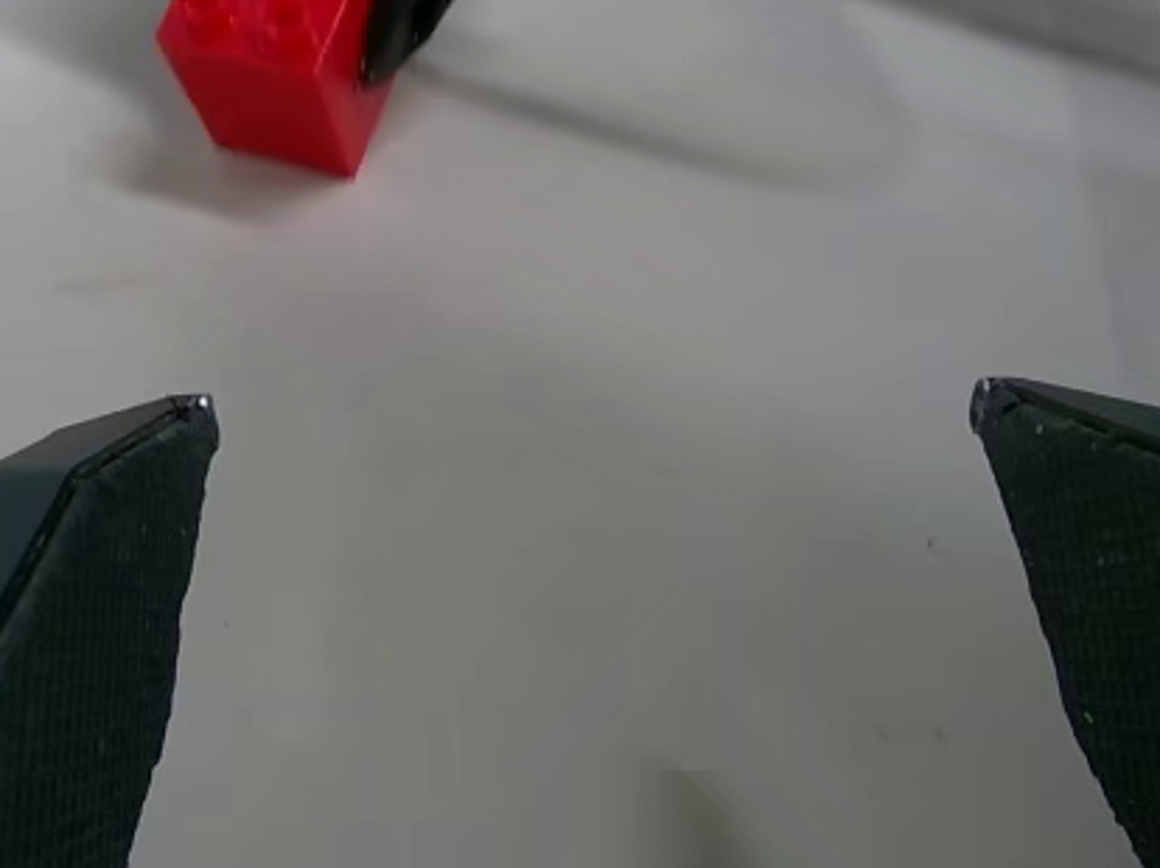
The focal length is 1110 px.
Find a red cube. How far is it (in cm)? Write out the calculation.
Location: (270, 32)
Edge pixels: (170, 6), (362, 60)
Span in the image = sqrt((362 - 170)**2 + (60 - 6)**2) = 199 px
Real span ~ 3.6 cm
Depth = focal length * real span / span in the image = 1110 * 3.6 / 199 = 20.1 cm
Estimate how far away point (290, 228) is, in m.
0.225
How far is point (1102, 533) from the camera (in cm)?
8.4
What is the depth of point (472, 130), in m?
0.247
